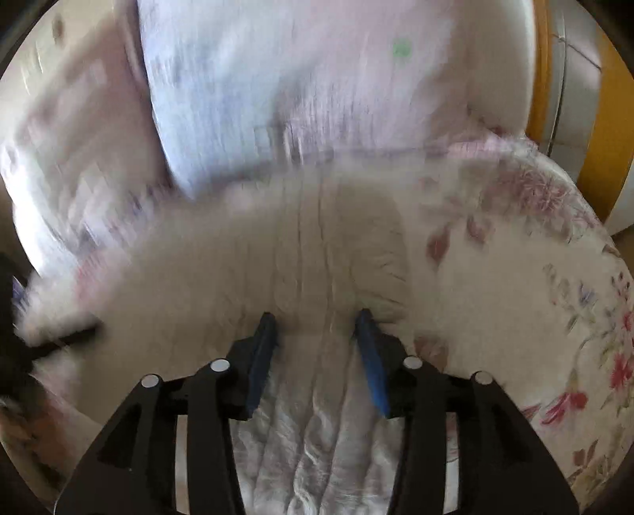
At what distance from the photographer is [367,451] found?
0.093m

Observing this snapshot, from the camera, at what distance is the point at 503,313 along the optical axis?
0.440ft

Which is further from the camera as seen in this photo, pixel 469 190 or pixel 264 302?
pixel 469 190

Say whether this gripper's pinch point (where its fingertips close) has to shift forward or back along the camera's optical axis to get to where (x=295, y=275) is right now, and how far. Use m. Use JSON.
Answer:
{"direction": "forward", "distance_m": 0.050}

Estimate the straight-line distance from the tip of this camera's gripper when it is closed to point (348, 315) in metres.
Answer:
0.030

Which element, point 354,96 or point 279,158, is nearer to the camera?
point 354,96

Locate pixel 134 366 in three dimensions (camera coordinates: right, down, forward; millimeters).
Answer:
(-144, 86, 139)

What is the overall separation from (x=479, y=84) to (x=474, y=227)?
22.0 cm

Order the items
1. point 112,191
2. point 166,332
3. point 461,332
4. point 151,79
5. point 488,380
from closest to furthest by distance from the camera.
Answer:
point 488,380, point 461,332, point 166,332, point 151,79, point 112,191

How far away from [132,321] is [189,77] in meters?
0.258

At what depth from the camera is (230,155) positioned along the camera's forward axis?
9.71 inches

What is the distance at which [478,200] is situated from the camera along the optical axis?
0.211m

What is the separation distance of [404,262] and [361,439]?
0.128 metres

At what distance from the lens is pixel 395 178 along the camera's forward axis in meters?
0.251

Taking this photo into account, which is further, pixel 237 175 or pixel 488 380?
pixel 237 175

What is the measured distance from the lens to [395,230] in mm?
201

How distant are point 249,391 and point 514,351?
16.2 cm

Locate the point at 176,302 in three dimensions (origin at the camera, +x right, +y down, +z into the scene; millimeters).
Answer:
(-117, 37, 178)

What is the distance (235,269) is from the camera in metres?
0.193

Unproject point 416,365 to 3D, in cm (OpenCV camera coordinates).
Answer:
(3.6, 3.9, 7.6)

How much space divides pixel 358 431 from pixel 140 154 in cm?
37.4

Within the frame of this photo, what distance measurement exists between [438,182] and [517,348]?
0.191 metres

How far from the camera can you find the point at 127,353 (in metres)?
0.147

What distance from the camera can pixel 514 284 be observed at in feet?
0.476

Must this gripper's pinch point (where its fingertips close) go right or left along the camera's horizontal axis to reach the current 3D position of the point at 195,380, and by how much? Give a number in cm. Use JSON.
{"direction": "left", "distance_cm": 4.3}

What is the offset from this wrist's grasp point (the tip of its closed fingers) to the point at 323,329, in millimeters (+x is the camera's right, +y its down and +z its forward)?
(3, 8, 18)

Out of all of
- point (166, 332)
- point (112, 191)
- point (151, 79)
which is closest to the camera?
point (166, 332)
